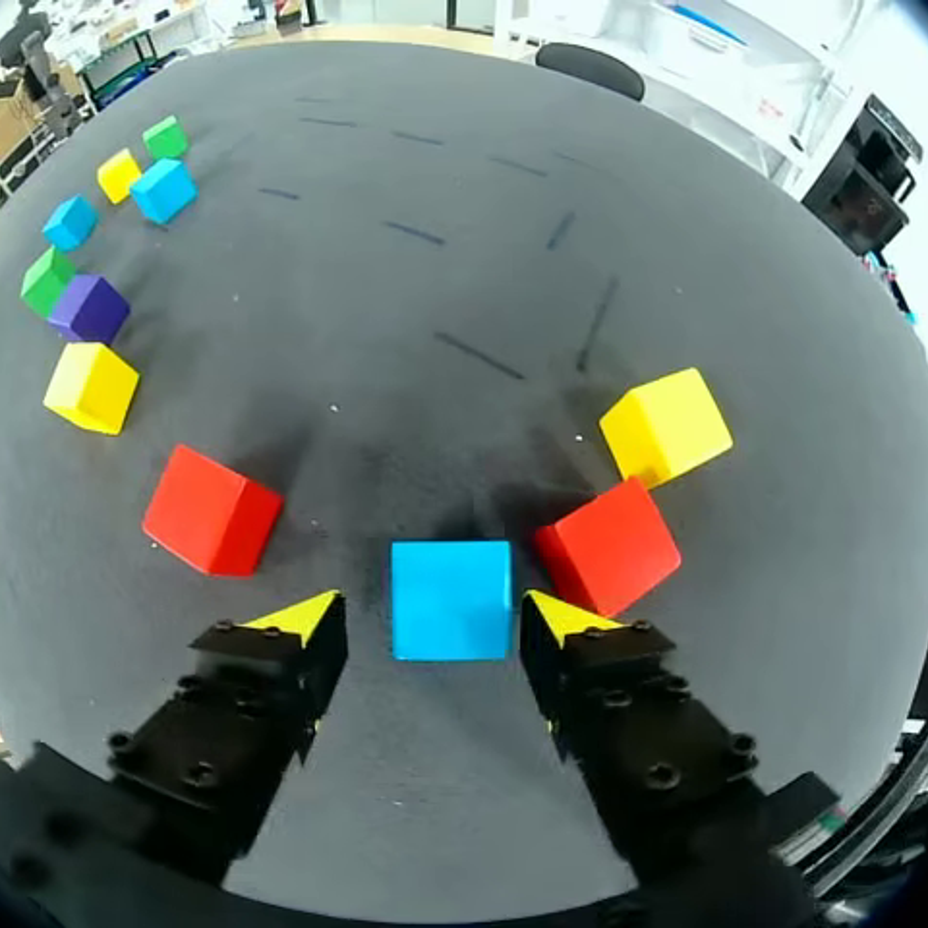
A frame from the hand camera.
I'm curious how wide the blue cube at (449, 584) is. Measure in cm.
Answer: 2.8 cm
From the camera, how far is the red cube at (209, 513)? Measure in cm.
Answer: 9.9 cm
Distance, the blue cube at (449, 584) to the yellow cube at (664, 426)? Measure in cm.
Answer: 7.7 cm
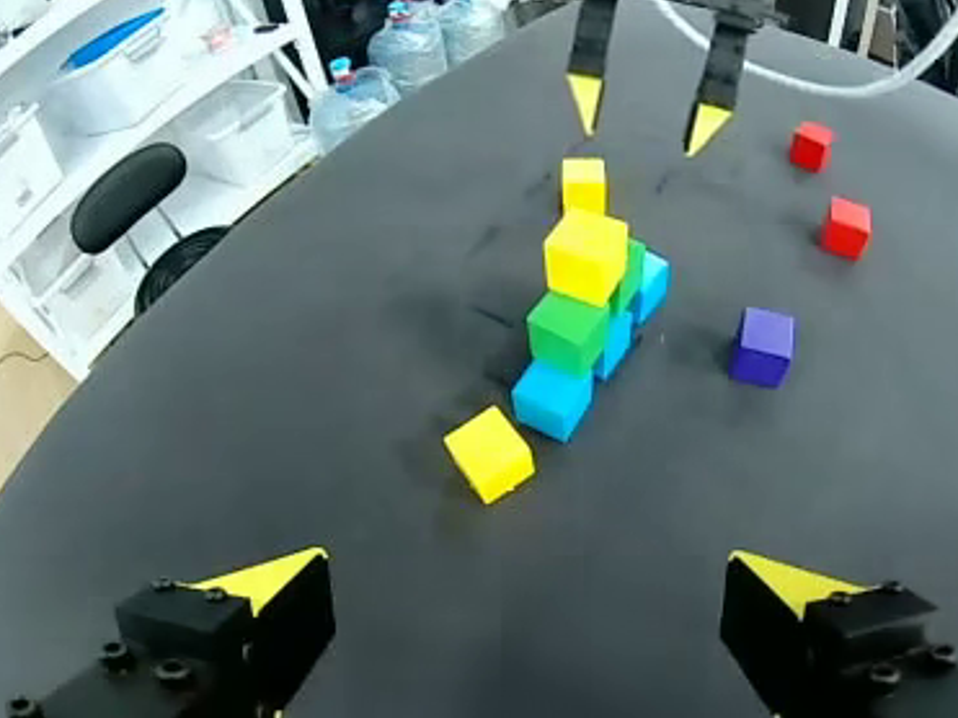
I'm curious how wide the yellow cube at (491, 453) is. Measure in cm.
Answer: 3.1 cm
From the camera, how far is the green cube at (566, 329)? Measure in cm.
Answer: 25.1 cm
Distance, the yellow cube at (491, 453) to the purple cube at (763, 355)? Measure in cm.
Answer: 15.1 cm
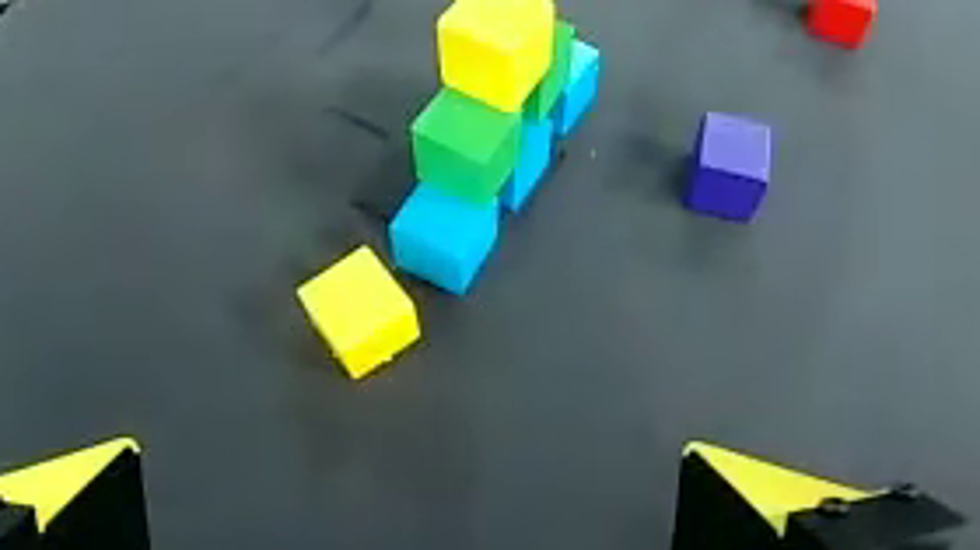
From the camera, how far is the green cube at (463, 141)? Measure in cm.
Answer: 25.0 cm
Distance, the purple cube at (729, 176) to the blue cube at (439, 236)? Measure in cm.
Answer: 11.8 cm
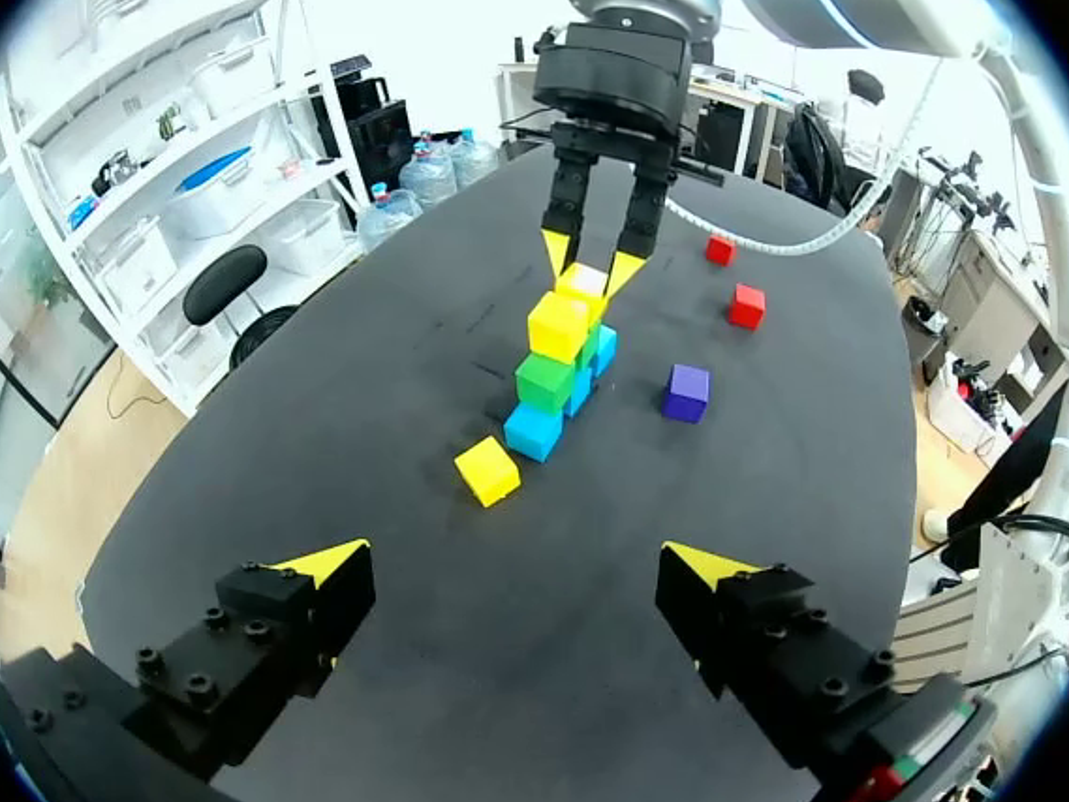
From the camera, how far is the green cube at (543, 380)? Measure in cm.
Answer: 25.1 cm
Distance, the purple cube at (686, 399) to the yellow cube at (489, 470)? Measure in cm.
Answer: 15.1 cm
